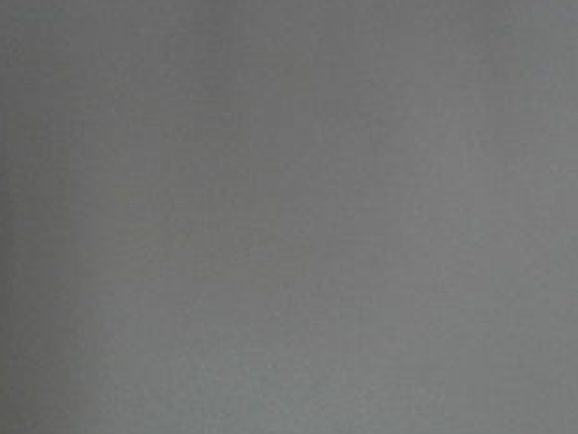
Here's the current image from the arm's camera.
The spot at (511, 179) — depth, in millimeters? Leave out the unit.
355
Give me the direct distance from the spot at (511, 179) to the spot at (282, 14). Use millimeters. Leave out the unit.
116
Determine whether the spot at (186, 320) is positioned at a distance of less than 200 millimetres from the camera. Write 1 for yes and 0 for no.
0
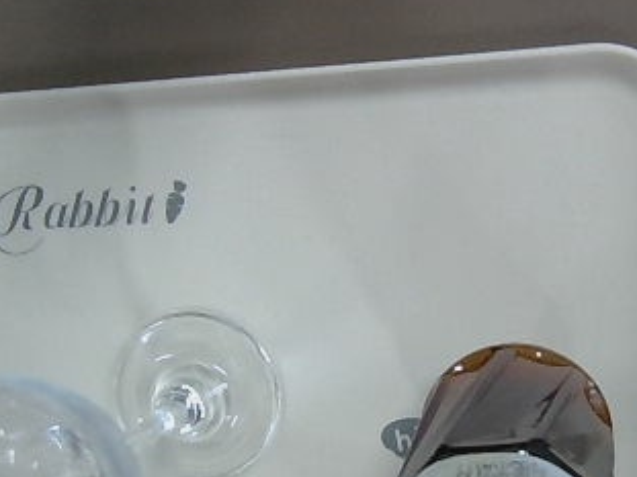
The spot at (330, 228) — depth, in millimeters? Leave out the unit.
364
Give me the direct distance from the spot at (437, 314) to the spot at (330, 228). Use millimeters. Leave out the unit.
52
Determine whether the spot at (603, 187) is positioned at a distance of less than 200 millimetres from the camera. Write 1 for yes and 0 for no.
0
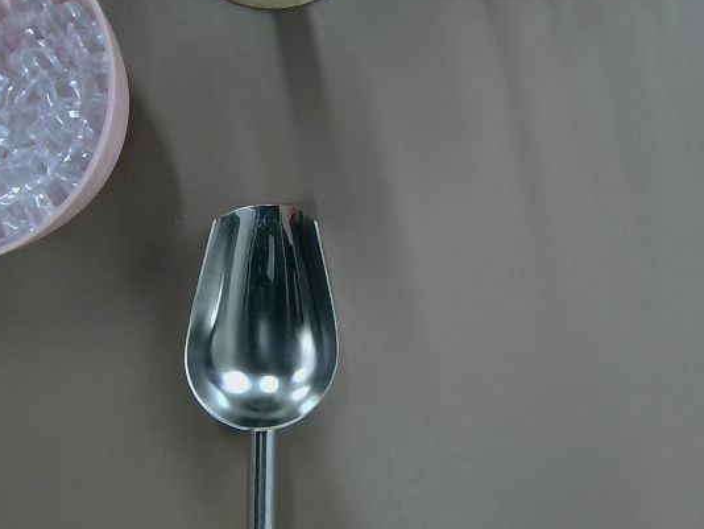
The spot at (41, 263) — depth, in millimeters? Leave out the unit.
432
Give me the direct distance from the spot at (41, 263) to the spot at (27, 8). Use millimeters. Leave out the unit.
167
Determine whether the spot at (237, 387) is positioned at a distance of less than 800 millimetres from the camera. Write 1 for yes and 0 for no.
1
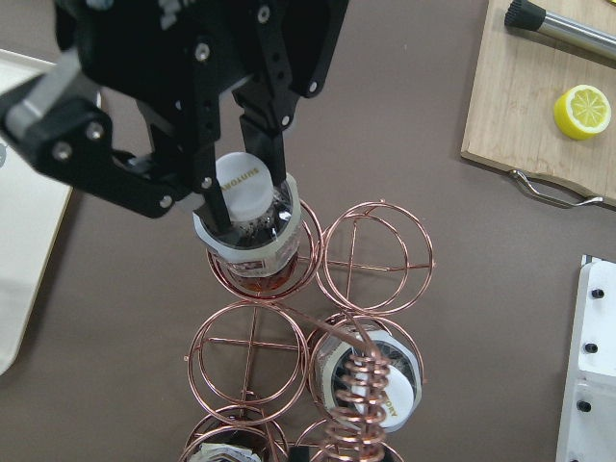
The spot at (136, 146) — depth, in millimeters? Leave out the unit.
453
Give me the direct distance from the spot at (136, 146) to the spot at (417, 82). Use millimeters. Leave out the unit.
319
Determine whether the spot at (172, 328) is positioned at a distance of less than 700 millimetres from the camera. Write 1 for yes and 0 for no.
1
